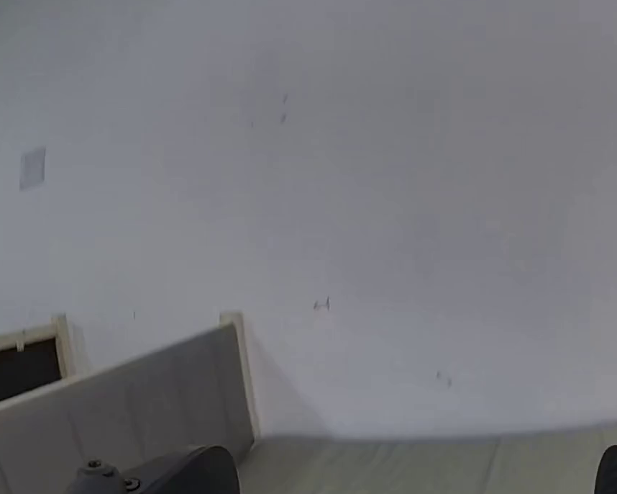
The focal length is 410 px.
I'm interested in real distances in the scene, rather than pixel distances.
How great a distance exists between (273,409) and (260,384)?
8.7 cm

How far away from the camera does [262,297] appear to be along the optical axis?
4.037 ft

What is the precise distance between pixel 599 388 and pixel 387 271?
70.1 centimetres

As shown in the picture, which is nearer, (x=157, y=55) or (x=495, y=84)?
(x=495, y=84)

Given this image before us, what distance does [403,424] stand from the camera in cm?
108.7

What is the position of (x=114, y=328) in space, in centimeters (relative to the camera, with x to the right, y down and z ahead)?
(-74.9, 29.3, 145.2)

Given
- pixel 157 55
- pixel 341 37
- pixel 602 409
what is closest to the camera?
pixel 602 409

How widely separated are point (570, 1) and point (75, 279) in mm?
1993

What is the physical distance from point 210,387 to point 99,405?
377mm

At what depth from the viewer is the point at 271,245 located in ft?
3.989

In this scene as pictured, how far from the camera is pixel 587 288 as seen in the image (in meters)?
0.902

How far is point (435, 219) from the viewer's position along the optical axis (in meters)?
1.047

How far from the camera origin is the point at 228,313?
1266 mm

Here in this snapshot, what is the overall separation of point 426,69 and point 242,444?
46.66 inches

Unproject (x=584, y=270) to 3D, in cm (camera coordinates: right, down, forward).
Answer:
(72.4, 6.0, 90.5)

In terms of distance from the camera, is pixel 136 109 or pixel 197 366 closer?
pixel 197 366

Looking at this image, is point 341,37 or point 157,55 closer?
point 341,37

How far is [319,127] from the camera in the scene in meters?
1.157

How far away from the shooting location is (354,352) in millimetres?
1134

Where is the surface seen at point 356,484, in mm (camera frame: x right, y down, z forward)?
(86, 559, 858)

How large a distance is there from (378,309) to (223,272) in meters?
0.499

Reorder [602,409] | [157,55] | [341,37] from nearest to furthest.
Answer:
[602,409], [341,37], [157,55]

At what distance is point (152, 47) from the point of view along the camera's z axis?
54.65 inches
